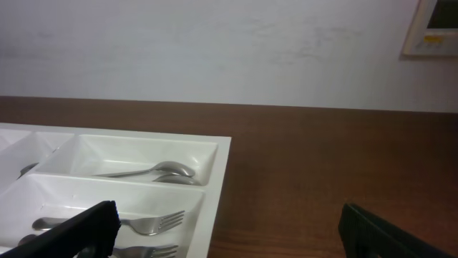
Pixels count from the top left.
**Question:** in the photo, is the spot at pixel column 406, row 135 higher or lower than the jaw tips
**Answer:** higher

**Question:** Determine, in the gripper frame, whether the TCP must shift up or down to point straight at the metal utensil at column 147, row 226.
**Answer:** down

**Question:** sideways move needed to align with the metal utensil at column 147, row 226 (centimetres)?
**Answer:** left by 9.9 cm

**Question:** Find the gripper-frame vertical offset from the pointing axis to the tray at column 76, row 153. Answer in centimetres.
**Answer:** down by 12.7 cm

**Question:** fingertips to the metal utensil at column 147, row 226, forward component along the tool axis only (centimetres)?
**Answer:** 13.6 cm

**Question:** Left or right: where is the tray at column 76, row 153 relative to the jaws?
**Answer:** left

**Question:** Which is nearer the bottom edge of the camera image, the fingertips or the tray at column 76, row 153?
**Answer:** the fingertips

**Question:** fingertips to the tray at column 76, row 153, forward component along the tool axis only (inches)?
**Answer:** 10.2 in

